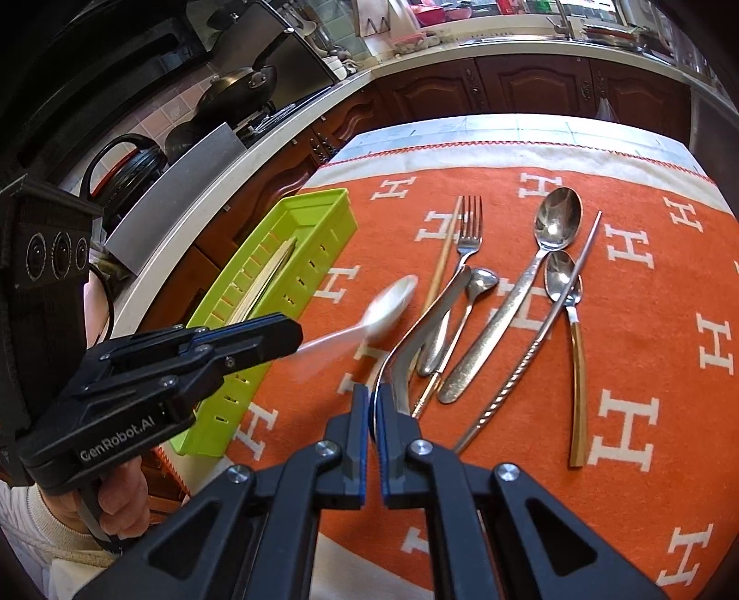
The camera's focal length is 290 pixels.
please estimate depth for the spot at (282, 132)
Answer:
The spot at (282, 132) appears at a camera distance of 19.2 in.
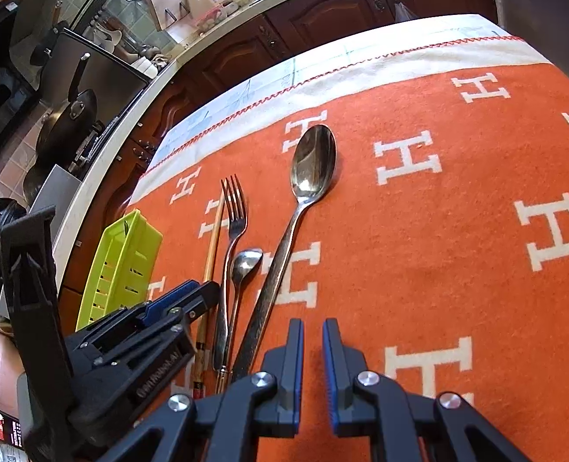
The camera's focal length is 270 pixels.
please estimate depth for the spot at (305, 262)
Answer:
The spot at (305, 262) appears at a camera distance of 6.9 in.
